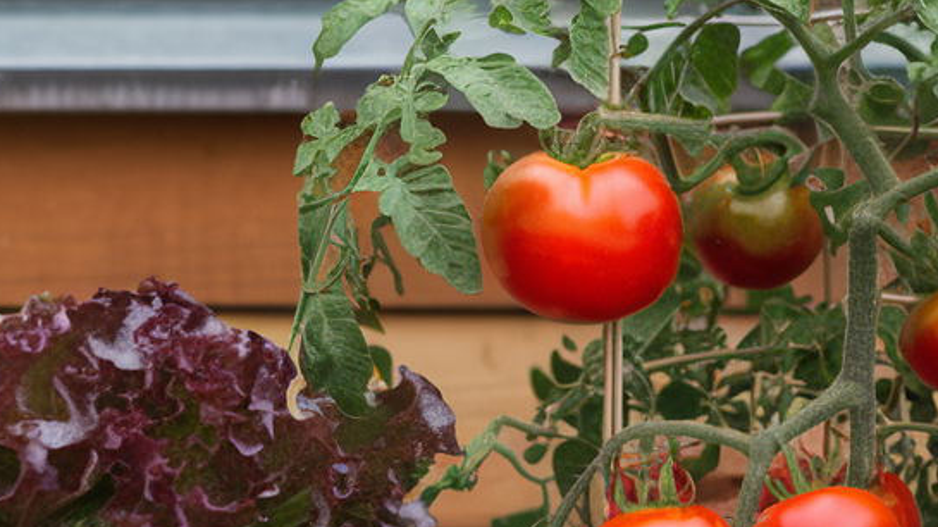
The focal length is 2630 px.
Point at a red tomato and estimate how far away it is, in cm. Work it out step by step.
Pixel: (582, 236)
Edges: (484, 231), (680, 240)
Size in pixels = sqrt((680 - 484)^2 + (240 - 231)^2) = 196 px
Real size: about 7.2 cm
Depth = focal length * real size / size in pixels = 2630 * 7.2 / 196 = 96.6 cm
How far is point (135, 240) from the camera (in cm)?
127.7
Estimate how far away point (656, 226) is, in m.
0.962
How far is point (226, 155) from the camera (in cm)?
127.3
